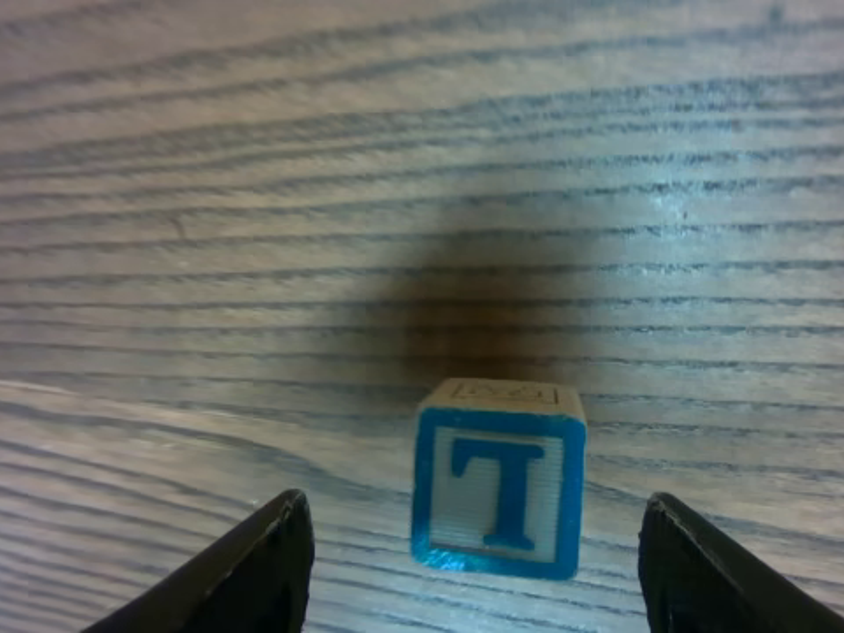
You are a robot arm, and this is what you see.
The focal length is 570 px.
How far ahead along the tool axis is the block near column 503, row 431 from the TCP? I need it in cm. Number only.
0.8
Is it an upward or downward move in the gripper's image to point at the block near column 503, row 431?
up
I need to line up with the block near column 503, row 431. How far sideways? I need it in cm. Number only. Positive means right.
0.5
